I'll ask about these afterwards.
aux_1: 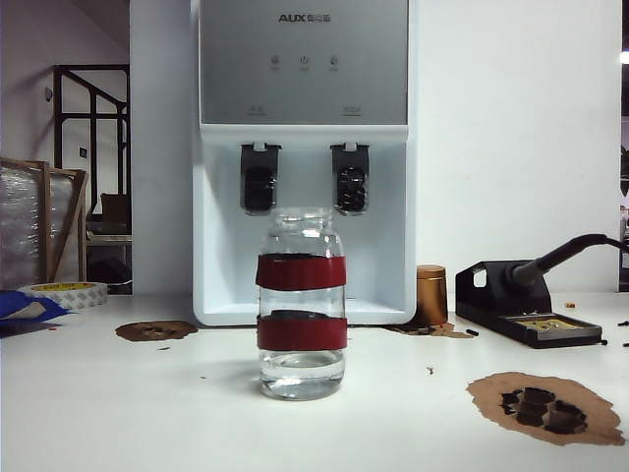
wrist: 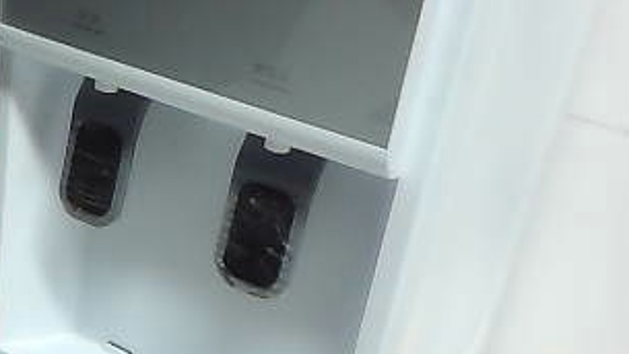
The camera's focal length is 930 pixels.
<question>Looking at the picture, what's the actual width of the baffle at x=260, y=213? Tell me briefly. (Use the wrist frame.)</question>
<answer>The baffle at x=260, y=213: about 3.1 cm.</answer>
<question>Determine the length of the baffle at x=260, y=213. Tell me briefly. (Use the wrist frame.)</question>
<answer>That's around 5.1 cm.</answer>
